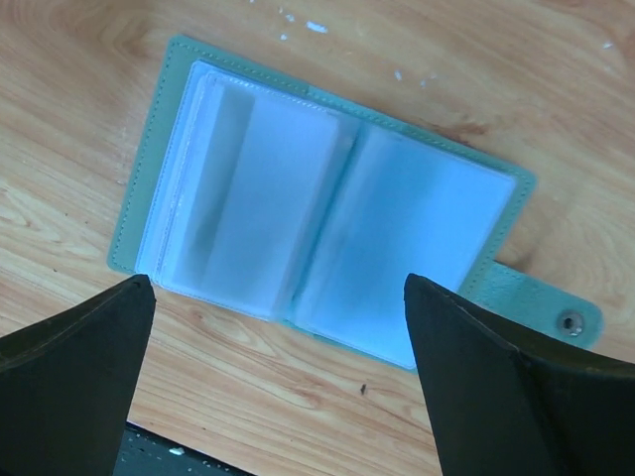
Query: Which is the closer of the two, the spot at (66, 249) or the spot at (379, 390)?
1: the spot at (379, 390) 2: the spot at (66, 249)
Result: 2
Query: quick check: the spot at (502, 243) or the spot at (495, 411) closer to cam?
1: the spot at (502, 243) 2: the spot at (495, 411)
Result: 2
Query: Find the distance between the spot at (378, 297) and the spot at (66, 249).
1: 29.0 cm 2: 14.4 cm
Result: 2
Query: How far is the spot at (30, 247) from me, looking through this camera?
1: 4.3 cm 2: 18.5 cm 3: 38.5 cm 4: 8.9 cm
Result: 2
